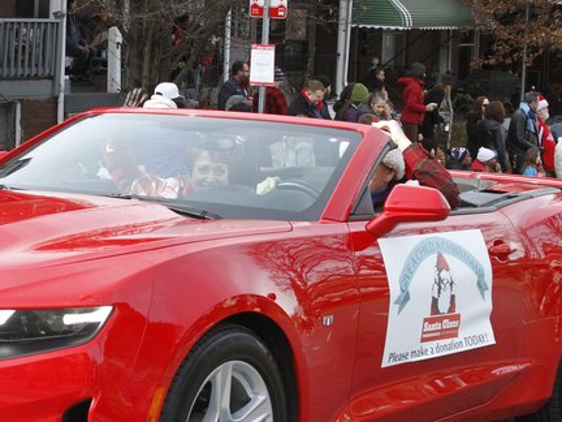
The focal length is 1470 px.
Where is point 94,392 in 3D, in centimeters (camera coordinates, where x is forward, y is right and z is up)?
(438, -56, -55)

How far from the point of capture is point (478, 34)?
122 ft

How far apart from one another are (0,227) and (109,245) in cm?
44

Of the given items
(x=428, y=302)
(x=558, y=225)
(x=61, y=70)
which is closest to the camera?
(x=428, y=302)

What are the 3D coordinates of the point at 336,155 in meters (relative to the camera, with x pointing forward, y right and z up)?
(6.06, 0.23, 0.23)

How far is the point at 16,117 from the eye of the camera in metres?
22.9

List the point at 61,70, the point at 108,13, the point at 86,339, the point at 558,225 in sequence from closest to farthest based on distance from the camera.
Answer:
the point at 86,339, the point at 558,225, the point at 108,13, the point at 61,70

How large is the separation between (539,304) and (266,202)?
1.73 metres

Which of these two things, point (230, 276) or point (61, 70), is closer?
point (230, 276)

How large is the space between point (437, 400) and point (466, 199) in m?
1.42

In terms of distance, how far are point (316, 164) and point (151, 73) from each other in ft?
46.6

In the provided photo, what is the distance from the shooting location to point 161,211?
17.9 feet

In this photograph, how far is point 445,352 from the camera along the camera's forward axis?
6.14 meters

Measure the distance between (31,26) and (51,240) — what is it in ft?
60.2

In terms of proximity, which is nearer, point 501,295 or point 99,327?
point 99,327

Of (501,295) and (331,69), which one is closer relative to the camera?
(501,295)

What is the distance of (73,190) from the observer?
5921mm

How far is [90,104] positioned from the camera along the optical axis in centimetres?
2445

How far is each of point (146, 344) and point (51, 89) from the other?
753 inches

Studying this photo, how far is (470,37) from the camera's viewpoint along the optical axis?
37.7 metres

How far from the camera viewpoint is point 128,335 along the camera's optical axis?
4.46m

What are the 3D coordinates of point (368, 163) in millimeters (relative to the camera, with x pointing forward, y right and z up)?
(6060, 360, 195)

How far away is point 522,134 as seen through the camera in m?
22.2
